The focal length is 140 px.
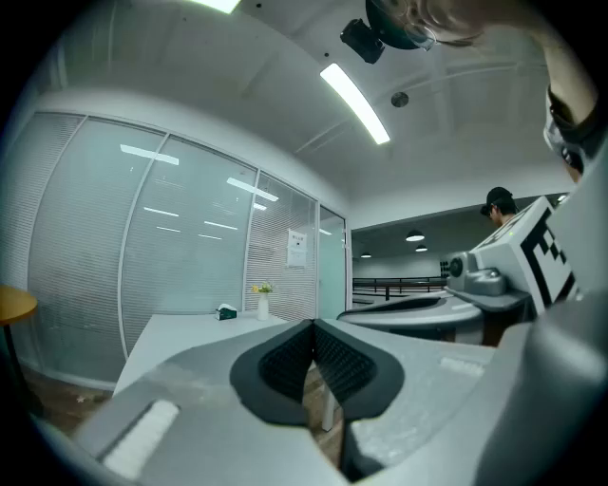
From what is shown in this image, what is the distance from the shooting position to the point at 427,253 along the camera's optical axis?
11.078 ft

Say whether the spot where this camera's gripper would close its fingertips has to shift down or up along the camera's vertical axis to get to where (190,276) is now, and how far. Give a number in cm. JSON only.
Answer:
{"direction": "down", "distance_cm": 20.7}

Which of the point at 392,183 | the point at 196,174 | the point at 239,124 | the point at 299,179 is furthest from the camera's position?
the point at 392,183

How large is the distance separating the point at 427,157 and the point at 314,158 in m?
2.064

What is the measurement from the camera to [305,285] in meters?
1.887

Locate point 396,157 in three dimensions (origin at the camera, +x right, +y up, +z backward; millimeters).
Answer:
(1827, 1800, -2350)

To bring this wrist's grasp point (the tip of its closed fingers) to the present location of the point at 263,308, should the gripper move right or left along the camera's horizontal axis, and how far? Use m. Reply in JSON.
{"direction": "left", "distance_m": 0.353}

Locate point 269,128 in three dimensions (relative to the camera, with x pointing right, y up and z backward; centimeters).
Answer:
(-52.5, 165.8, -165.8)

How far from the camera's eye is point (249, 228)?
4.620ft

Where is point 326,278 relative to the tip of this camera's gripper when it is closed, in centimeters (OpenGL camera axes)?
(30.9, -47.6, -212.6)

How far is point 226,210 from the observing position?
49.35 inches

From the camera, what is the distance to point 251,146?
4.797ft

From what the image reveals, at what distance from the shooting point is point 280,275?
5.329 feet

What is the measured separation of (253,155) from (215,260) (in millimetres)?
1265

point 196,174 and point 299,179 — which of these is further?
point 299,179

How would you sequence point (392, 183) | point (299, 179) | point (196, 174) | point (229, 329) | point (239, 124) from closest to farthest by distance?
point (229, 329) → point (196, 174) → point (239, 124) → point (299, 179) → point (392, 183)

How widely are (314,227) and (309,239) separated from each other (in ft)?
0.772

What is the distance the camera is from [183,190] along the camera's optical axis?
977mm

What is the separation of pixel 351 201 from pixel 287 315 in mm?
2597

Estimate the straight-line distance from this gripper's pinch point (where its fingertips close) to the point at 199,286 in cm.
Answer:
133.7

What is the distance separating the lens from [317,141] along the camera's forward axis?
2.236 metres

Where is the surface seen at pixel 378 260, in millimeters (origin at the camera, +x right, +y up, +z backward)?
(2339, -489, -4348)

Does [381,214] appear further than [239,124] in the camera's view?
Yes

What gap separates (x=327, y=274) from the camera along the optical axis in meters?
2.255

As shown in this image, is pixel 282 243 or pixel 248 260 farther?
pixel 282 243

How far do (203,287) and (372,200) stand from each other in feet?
9.938

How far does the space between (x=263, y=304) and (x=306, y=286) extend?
2.900 feet
